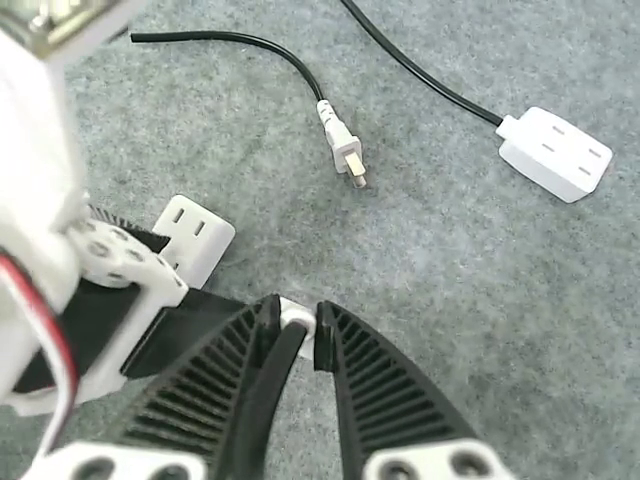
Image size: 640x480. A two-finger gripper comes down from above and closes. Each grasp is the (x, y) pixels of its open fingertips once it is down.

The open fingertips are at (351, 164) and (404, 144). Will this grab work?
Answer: No

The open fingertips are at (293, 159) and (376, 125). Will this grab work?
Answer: Yes

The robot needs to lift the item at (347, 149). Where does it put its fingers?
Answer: [[307, 159], [365, 133]]

